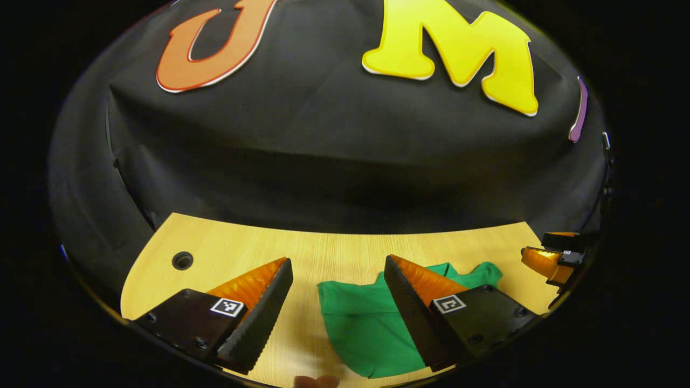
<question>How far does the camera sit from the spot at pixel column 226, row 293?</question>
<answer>0.065 m</answer>
